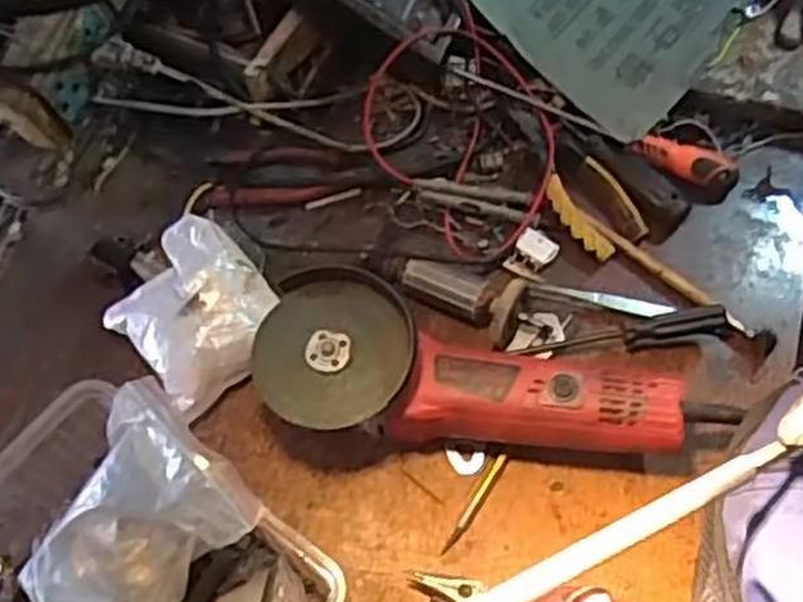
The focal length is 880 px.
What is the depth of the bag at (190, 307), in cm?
61.1
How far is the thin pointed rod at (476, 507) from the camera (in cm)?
60.5
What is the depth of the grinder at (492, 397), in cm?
58.3
